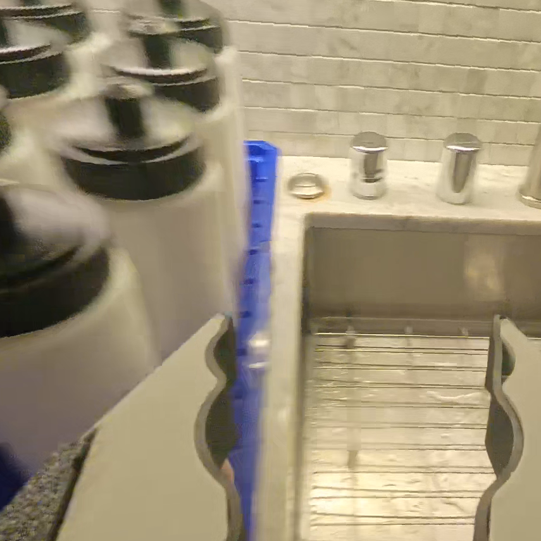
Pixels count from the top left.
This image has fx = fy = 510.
**Which is farther out, the spot at (370, 228) or the spot at (190, 352)?**
spot at (370, 228)

**Tell me the distance from the camera to the spot at (329, 292). I need it in cm. Number only.**
65.5

**Camera-to-spot at (479, 81) range in cm? Number only.**
59.9

**Tell me the distance from the camera to the spot at (266, 26). I need it in cm. Number only.**
60.0

**what is distance of the spot at (379, 138) to the camera
I need it in cm. Number only.**
58.1

**does the camera sit more than 40cm from the spot at (529, 195)
Answer yes or no.**
Yes

